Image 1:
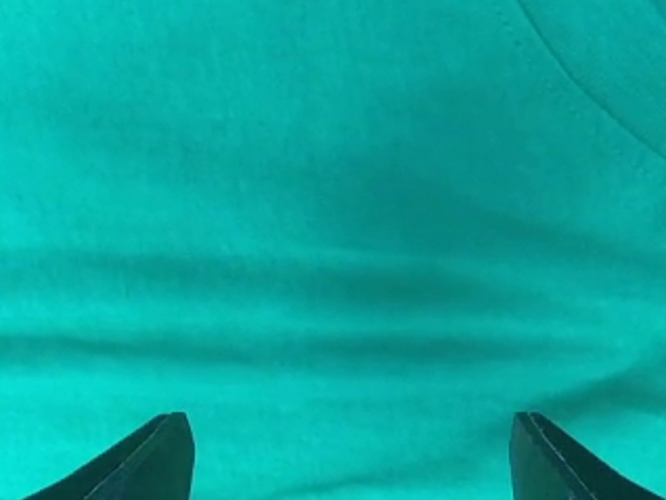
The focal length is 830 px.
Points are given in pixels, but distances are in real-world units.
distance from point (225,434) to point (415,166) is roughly 0.093 m
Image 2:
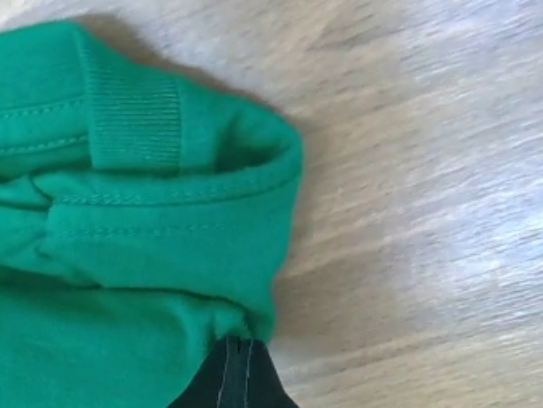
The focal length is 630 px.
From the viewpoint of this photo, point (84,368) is 0.137 m away.
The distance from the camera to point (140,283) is 0.141 m.
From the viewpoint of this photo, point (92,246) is 0.137 m away.
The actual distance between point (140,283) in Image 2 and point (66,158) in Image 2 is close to 0.033 m.
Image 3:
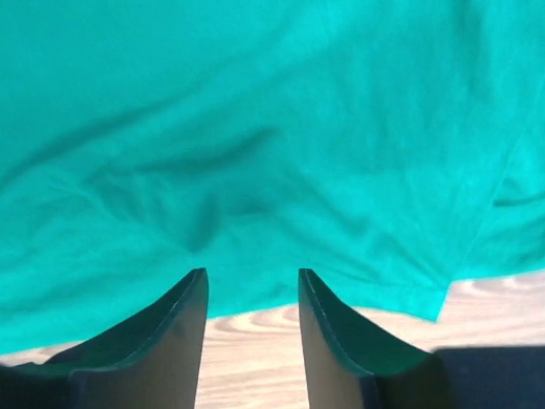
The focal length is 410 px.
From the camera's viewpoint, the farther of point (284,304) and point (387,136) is point (284,304).
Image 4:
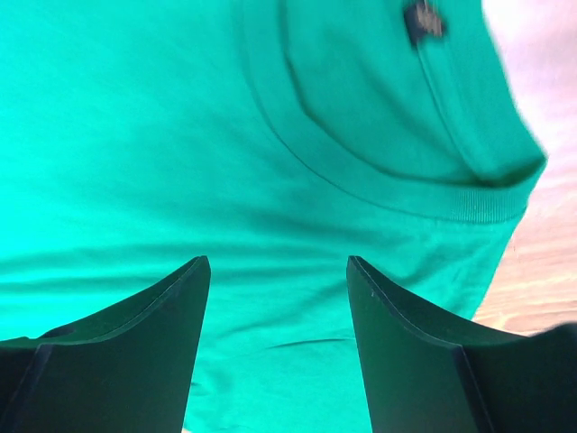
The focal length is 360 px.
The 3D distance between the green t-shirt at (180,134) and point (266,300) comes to 0.115 m.
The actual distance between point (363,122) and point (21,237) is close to 0.232 m.
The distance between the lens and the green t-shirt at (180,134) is 0.180 m.
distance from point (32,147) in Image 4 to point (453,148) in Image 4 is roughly 0.223 m
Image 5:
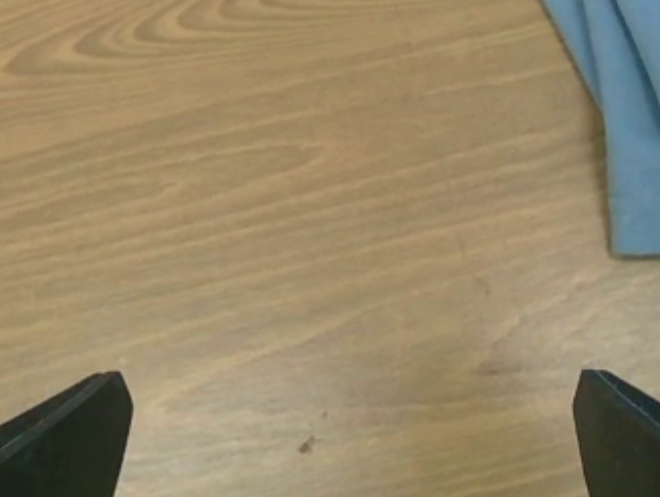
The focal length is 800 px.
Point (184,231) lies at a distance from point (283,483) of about 0.117 m.
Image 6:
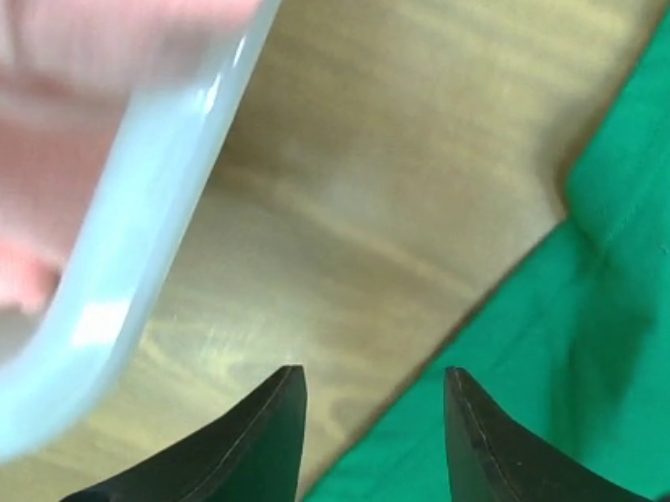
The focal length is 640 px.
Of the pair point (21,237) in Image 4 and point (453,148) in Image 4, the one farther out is point (21,237) in Image 4.
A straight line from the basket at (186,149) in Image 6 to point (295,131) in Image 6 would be 0.104 m long.
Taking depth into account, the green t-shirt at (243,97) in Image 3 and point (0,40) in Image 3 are 0.097 m apart.
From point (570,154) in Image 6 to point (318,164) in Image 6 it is 0.076 m.
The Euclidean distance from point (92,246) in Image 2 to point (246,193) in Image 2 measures 0.036 m.
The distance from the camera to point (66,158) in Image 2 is 0.142 m.
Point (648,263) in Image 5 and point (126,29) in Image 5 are 0.255 m apart.
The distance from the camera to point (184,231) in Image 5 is 0.353 m.
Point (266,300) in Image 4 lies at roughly 0.229 m from the camera.
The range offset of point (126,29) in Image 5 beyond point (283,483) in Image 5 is 0.051 m.
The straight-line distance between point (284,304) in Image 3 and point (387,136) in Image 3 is 0.106 m.
